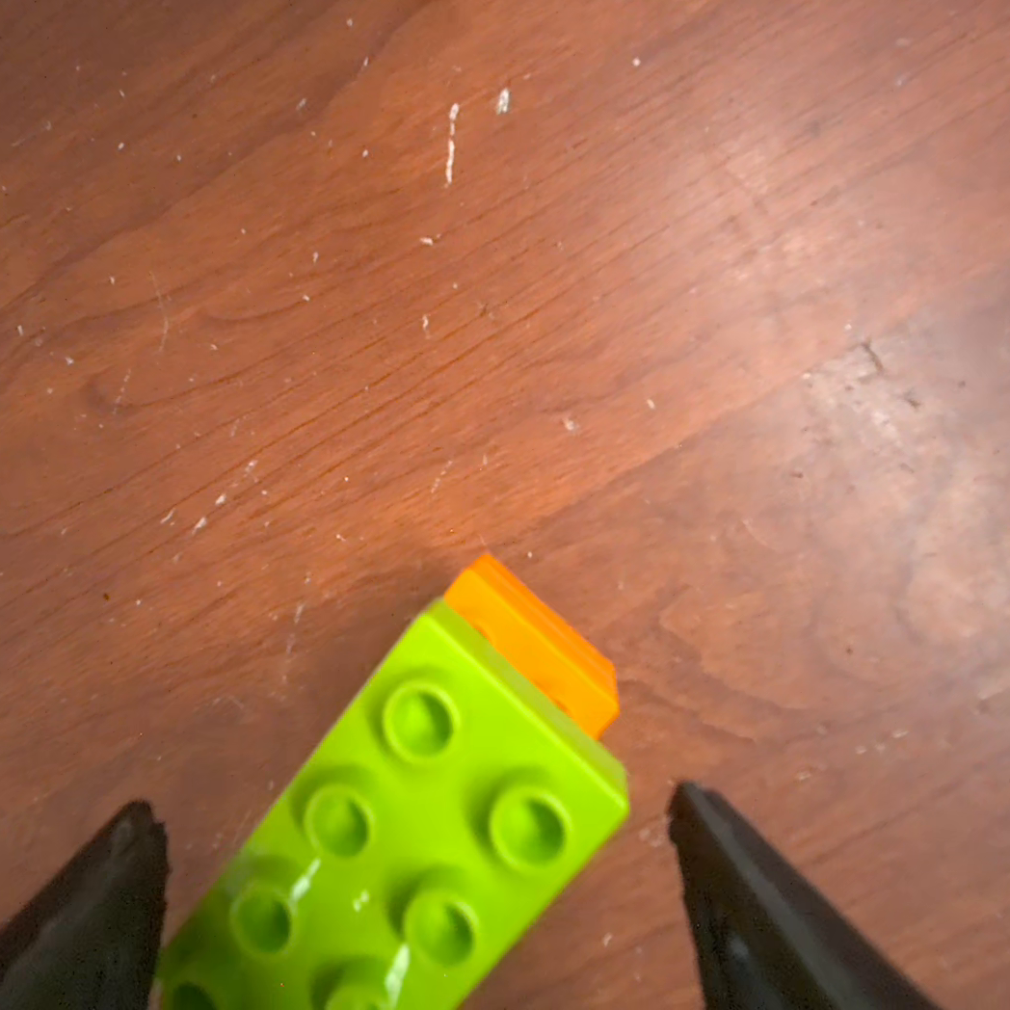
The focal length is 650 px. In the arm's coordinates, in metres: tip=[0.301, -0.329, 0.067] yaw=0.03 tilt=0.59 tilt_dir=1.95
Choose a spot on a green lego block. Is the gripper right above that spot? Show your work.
Green lego block: at (420, 837)
Going straight down, the gripper lands at: (430, 816)
Offset right in the picture ≈ 0.003 m
Offset up in the picture ≈ 0.005 m, ignoring height (the point only appears below the landing spot because of the viewpoint)
Picture right, in the arm's axes = (cos(yaw), sin(yaw)) = (cos(0.03), sin(0.03)) = (1.000, 0.030)
Picture up, in the arm's axes = (-sin(yaw), cos(yaw)) = (-0.030, 1.000)
Move = offset right · picture right + offset up · picture up = 0.003 · (1.000, 0.030) + 0.005 · (-0.030, 1.000) = (0.003, 0.005) m
New position = tip + move = (0.301, -0.329) + (0.003, 0.005) = (0.304, -0.324) m
Length of the move = √(0.003² + 0.005²) = 0.006 m
Lined up (within 0.02 m)? 0.006 < 0.02, so yes
